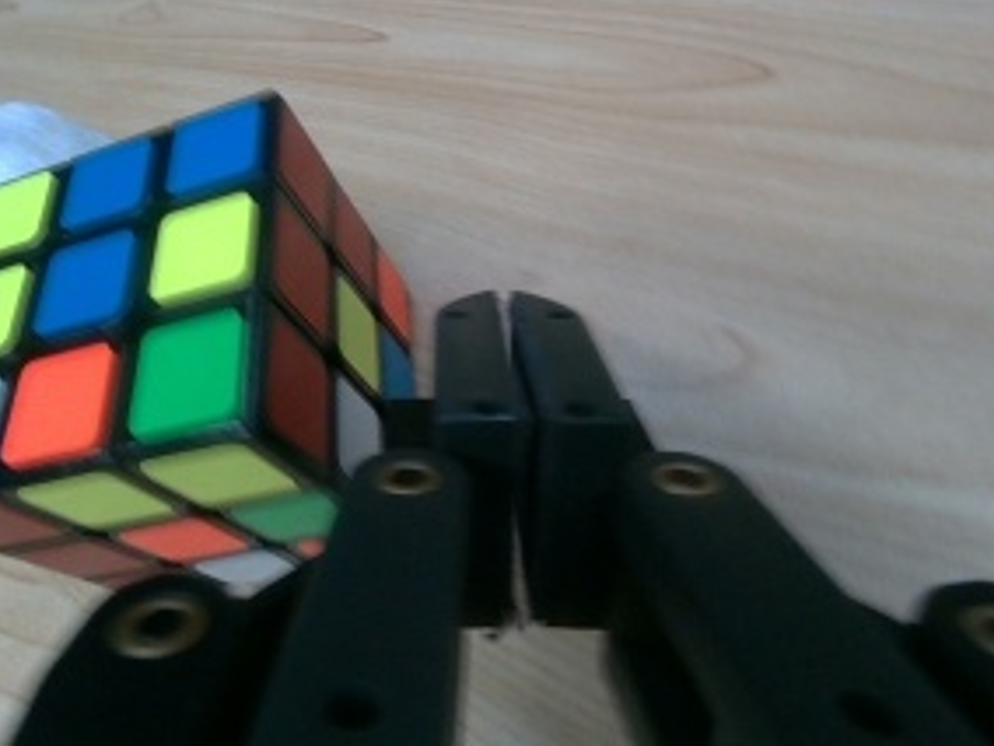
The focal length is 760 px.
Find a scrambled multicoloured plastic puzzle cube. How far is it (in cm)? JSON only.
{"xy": [173, 351], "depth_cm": 7.7}
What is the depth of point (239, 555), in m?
0.095
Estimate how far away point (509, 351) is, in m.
0.096
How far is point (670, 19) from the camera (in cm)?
17.1
